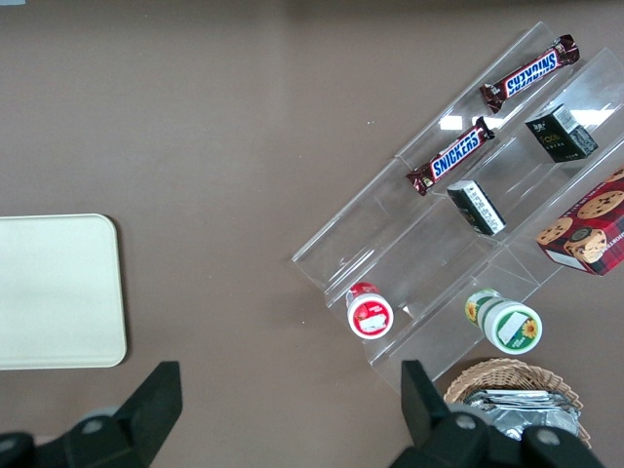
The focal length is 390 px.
Find the distance between the surface at (x=409, y=176) and the camera. Report lengths in m.
The camera sees the surface at (x=409, y=176) at a depth of 0.553 metres.

For this image, determine the depth of the surface at (x=543, y=274). Report lengths in m.
The surface at (x=543, y=274) appears at a camera distance of 0.512 metres.

Along the viewing direction, how far away is the surface at (x=226, y=438)? Report lengths in m.
Relative to the camera, the surface at (x=226, y=438) sits at a depth of 0.661 metres.

Please tell me the depth of the surface at (x=355, y=273) as seen from the camera. Report lengths in m.
The depth of the surface at (x=355, y=273) is 0.615 metres.

how far away is the surface at (x=160, y=194) from the camera in this shot
Report lengths in m.
The surface at (x=160, y=194) lies at roughly 0.620 metres from the camera.

What distance is the surface at (x=169, y=256) from the camera at? Report lengths in m.
Judging by eye, the surface at (x=169, y=256) is 0.630 metres from the camera.

How far away from the viewer does the surface at (x=331, y=417) sit? Report lengths in m.
The photo places the surface at (x=331, y=417) at a depth of 0.654 metres.

